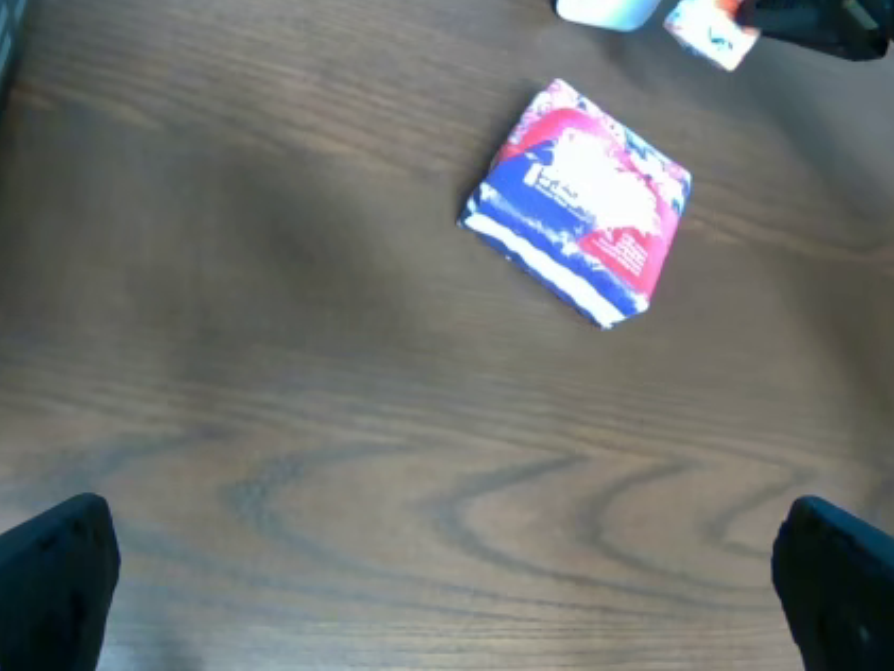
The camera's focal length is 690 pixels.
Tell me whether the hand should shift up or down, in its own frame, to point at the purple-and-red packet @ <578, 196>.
To aim directly at the purple-and-red packet @ <578, 196>, the end effector must shift, in its own frame, down.
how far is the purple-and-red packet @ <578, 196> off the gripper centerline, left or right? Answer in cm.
In the left-right direction, the purple-and-red packet @ <578, 196> is displaced from the claw by 9.1 centimeters to the right.
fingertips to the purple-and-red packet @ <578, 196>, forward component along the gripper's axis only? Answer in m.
The axial distance from the jaws to the purple-and-red packet @ <578, 196> is 0.374 meters.
